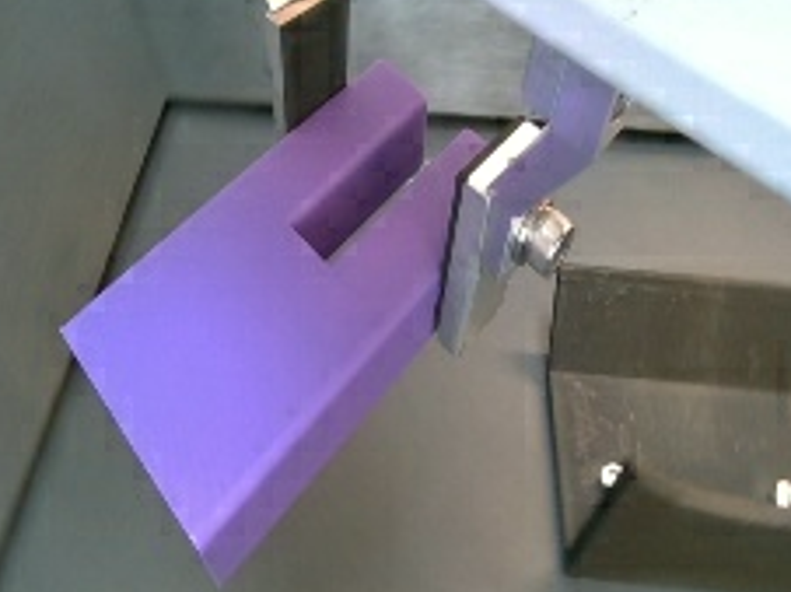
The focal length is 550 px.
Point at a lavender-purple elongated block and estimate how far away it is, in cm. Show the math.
Position in the image: (253, 341)
Endpoints: (142, 458), (466, 134)
Apparent size = √((466 - 142)² + (458 - 134)²) = 458 px
Physical size ≈ 10.6 cm
Distance from the camera = focal length · physical size / apparent size = 550 · 10.6 / 458 = 12.7 cm
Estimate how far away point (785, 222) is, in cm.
32.9
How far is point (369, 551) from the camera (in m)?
0.246
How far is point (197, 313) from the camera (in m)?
0.127
